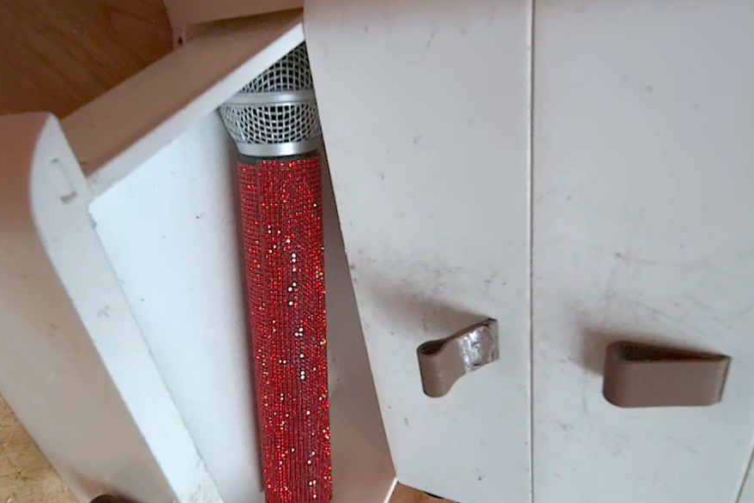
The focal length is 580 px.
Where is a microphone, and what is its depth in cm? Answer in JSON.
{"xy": [283, 329], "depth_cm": 28.1}
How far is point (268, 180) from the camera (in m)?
0.254
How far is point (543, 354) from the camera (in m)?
0.226
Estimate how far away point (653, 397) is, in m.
0.202
